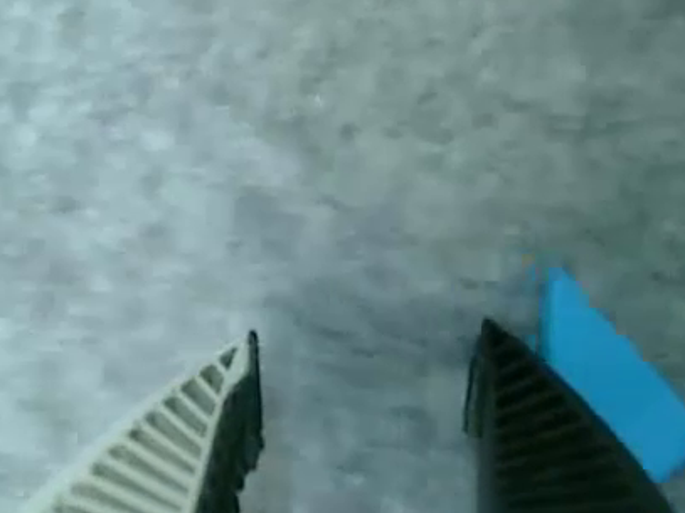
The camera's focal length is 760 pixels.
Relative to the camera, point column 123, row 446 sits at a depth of 10 cm.
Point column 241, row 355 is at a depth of 12 cm.
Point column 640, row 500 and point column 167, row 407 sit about 6 cm from each other.
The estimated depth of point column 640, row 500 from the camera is 9 cm.
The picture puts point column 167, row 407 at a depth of 11 cm.
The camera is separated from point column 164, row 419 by 10 cm.
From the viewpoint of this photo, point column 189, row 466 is 10 cm away.
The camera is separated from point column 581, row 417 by 10 cm.
